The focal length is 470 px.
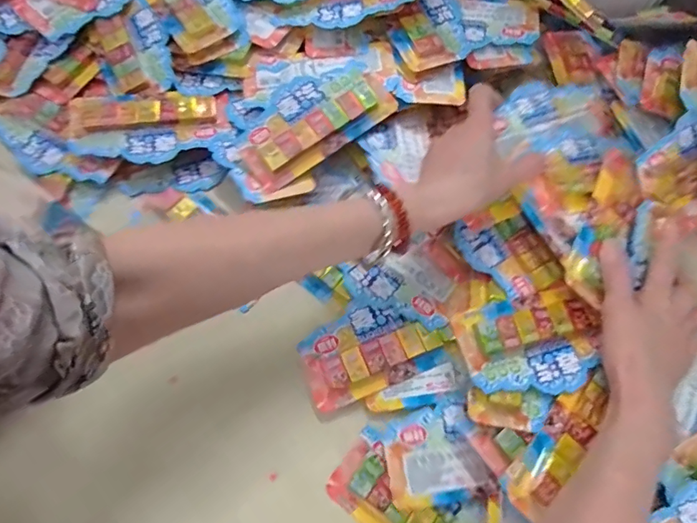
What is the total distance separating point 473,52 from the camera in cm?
44.4

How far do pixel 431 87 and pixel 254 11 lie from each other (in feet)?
0.647

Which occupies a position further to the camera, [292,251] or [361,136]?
[361,136]

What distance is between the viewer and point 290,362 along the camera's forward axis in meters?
0.405

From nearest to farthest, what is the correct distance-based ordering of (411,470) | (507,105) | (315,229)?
(315,229)
(411,470)
(507,105)

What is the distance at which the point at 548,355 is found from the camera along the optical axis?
383 mm

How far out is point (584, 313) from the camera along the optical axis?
39.5 centimetres

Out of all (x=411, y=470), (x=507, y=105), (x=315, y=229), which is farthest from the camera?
(x=507, y=105)

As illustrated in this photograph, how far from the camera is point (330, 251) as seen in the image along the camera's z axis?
32.3cm

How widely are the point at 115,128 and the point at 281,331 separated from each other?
0.798 feet

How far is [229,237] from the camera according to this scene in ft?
0.959

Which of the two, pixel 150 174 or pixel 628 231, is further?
pixel 150 174

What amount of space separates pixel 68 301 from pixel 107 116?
0.266 metres

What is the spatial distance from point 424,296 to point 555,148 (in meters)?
0.176

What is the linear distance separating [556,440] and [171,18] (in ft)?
1.669

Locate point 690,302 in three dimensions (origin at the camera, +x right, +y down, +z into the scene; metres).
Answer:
(0.282, 0.033, 0.393)

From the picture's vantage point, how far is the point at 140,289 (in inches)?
10.83

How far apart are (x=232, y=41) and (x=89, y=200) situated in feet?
0.677

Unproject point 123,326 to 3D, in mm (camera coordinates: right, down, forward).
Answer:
(-132, 38, 274)

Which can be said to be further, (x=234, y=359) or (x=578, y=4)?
(x=578, y=4)

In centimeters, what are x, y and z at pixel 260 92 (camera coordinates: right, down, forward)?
(-8.4, -16.1, 43.7)

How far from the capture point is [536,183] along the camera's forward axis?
0.390 meters

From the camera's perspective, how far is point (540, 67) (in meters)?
0.462
